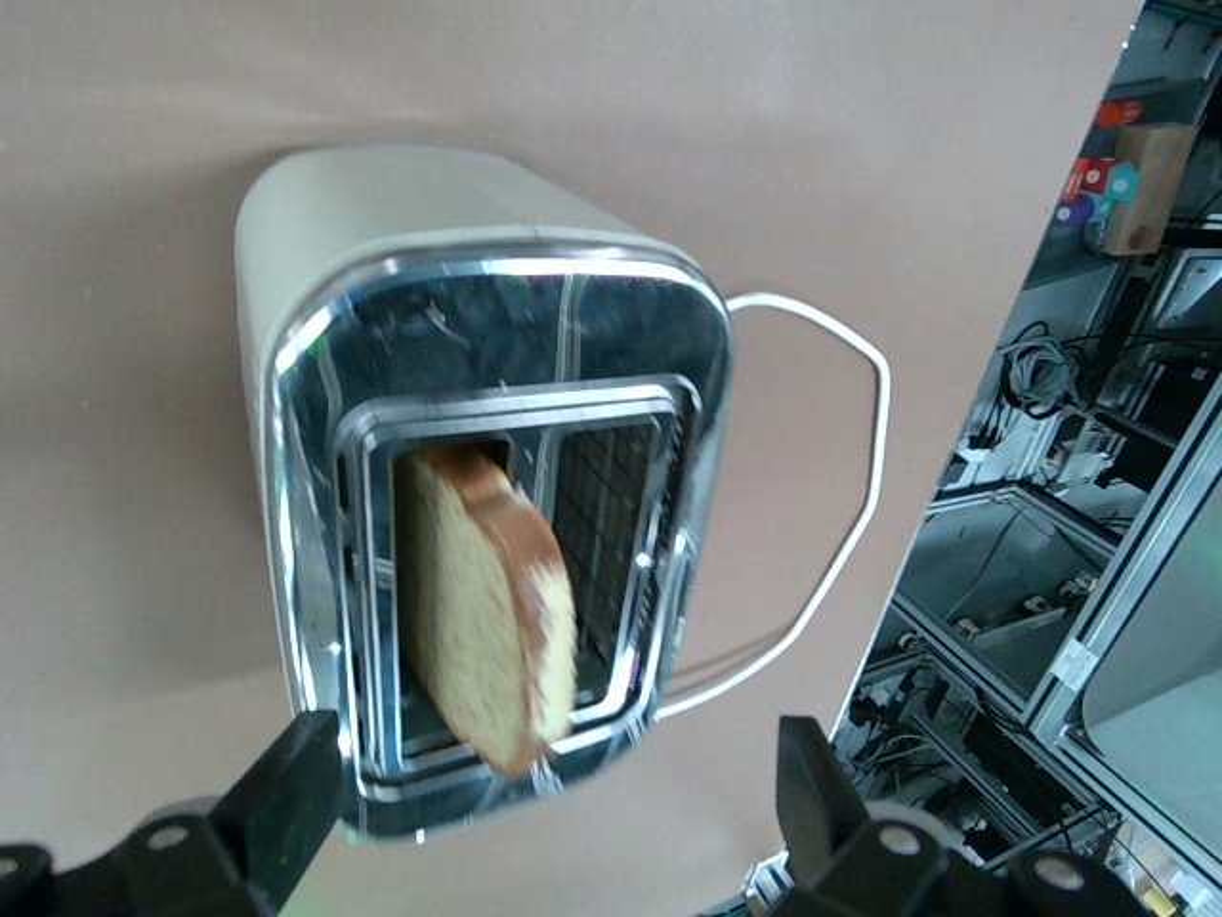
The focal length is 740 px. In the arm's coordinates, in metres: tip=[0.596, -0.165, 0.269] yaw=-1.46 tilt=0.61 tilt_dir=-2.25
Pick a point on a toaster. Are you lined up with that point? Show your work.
Toaster: at (382, 213)
Going straight down, the gripper lands at: (471, 556)
Offset right in the image ≈ 0.001 m
Offset up in the image ≈ 0.087 m
Image right, in the arm's axes = (cos(yaw), sin(yaw)) = (cos(-1.46), sin(-1.46)) = (0.111, -0.994)
Image up, in the arm's axes = (-sin(yaw), cos(yaw)) = (0.994, 0.111)
Move = offset right × image right + offset up × image up = 0.001 × (0.111, -0.994) + 0.087 × (0.994, 0.111) = (0.087, 0.009) m
Goal = tip + move = (0.596, -0.165) + (0.087, 0.009) = (0.683, -0.156) m
Length of the move = √(0.087² + 0.009²) = 0.087 m
Lined up (within 0.02 m)? 0.087 ≥ 0.02, so no
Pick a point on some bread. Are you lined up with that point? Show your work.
Bread: at (478, 612)
Going straight down, the gripper lands at: (471, 556)
Offset right in the image ≈ 0.000 m
Offset up in the image ≈ -0.022 m
Image right, in the arm's axes = (cos(yaw), sin(yaw)) = (cos(-1.46), sin(-1.46)) = (0.111, -0.994)
Image up, in the arm's axes = (-sin(yaw), cos(yaw)) = (0.994, 0.111)
Move = offset right × image right + offset up × image up = 0.000 × (0.111, -0.994) + (-0.022) × (0.994, 0.111) = (-0.022, -0.002) m
Goal = tip + move = (0.596, -0.165) + (-0.022, -0.002) = (0.574, -0.167) m
Length of the move = √((-0.022)² + (-0.002)²) = 0.022 m
Lined up (within 0.02 m)? 0.022 ≥ 0.02, so no
